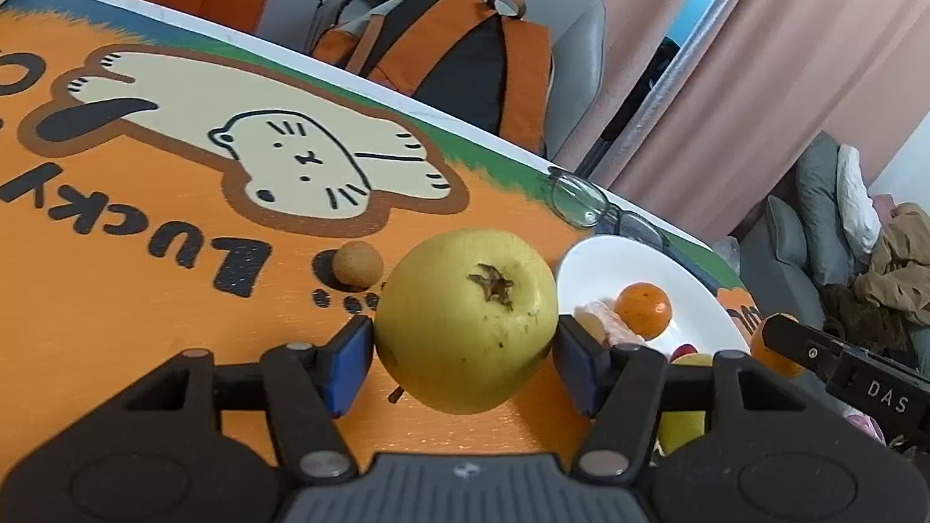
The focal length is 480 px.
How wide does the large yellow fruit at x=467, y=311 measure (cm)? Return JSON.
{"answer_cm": 5.5}
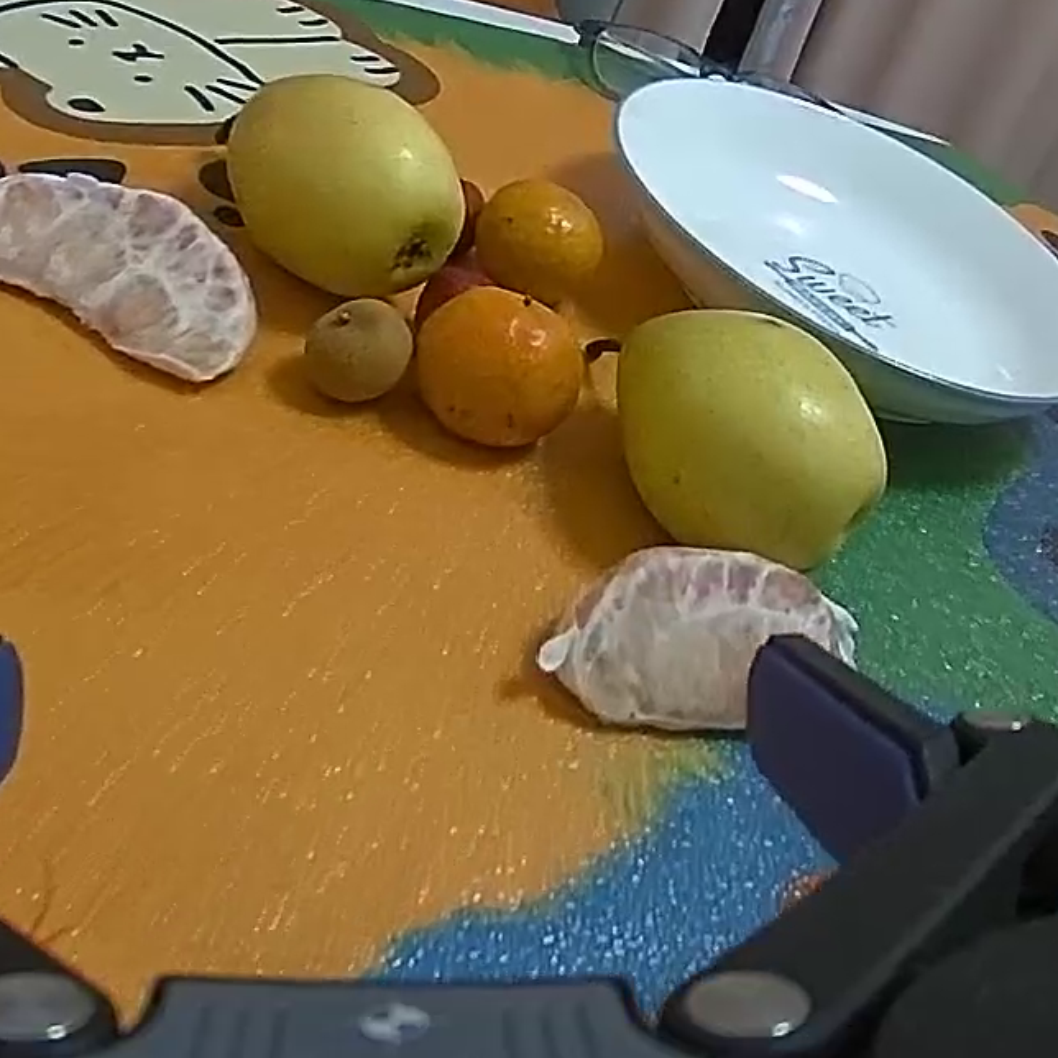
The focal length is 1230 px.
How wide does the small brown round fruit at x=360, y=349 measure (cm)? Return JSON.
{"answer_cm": 2.7}
